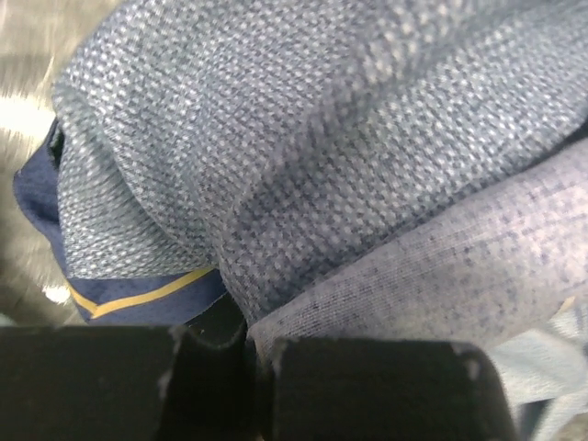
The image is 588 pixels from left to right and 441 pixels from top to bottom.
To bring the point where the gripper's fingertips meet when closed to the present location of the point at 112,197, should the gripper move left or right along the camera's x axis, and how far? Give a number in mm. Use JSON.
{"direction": "left", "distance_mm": 46}

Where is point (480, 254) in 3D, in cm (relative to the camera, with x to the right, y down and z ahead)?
(3.8, 0.6, 7.2)

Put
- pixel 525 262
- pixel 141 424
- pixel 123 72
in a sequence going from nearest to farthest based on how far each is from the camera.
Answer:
pixel 141 424 < pixel 525 262 < pixel 123 72

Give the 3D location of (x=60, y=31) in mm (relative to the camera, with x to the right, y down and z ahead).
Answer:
(-82, -67, 125)

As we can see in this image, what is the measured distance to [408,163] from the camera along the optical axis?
80 mm

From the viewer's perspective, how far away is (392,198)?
0.262 feet

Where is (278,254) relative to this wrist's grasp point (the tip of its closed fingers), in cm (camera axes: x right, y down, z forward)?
(0.3, -1.0, -6.6)

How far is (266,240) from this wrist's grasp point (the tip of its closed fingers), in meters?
0.066

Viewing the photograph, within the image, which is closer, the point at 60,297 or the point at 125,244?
the point at 125,244

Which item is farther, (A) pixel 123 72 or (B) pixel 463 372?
(A) pixel 123 72

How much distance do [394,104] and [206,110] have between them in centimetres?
4.6

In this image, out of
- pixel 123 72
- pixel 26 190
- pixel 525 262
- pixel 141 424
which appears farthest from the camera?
pixel 26 190

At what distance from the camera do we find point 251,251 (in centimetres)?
8.5

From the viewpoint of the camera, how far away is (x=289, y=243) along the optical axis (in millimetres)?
83

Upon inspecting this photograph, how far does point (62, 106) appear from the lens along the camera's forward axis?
97 mm

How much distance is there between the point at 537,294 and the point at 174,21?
0.107 metres

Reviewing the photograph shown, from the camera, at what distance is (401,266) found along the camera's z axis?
7.5 cm

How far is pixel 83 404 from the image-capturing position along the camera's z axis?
2.9 cm

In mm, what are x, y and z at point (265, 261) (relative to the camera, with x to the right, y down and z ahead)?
(-6, 9, 84)

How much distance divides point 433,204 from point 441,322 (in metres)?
0.025

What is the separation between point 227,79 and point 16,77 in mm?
86

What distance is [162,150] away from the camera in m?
0.097

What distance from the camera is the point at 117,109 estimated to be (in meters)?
0.095

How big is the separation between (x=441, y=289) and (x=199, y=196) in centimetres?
6.1

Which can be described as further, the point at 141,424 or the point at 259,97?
the point at 259,97
